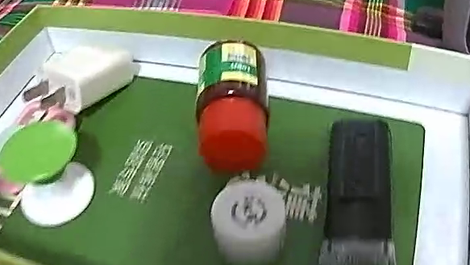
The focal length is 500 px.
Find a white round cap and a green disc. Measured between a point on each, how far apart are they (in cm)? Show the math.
White round cap: at (247, 223), depth ~ 17.0 cm
Green disc: at (38, 150), depth ~ 18.9 cm
Difference across the image ~ 8.4 cm
Depth difference = 18.9 - 17.0 = 1.9 cm
Distance = sqrt(difference across the image**2 + depth difference**2) = sqrt(8.4**2 + 1.9**2) = 8.6 cm
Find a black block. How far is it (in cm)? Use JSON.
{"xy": [355, 192], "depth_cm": 16.9}
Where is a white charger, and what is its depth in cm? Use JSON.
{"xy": [90, 79], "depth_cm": 22.5}
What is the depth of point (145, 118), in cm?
23.7
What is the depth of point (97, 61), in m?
0.231
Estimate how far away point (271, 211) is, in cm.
17.2
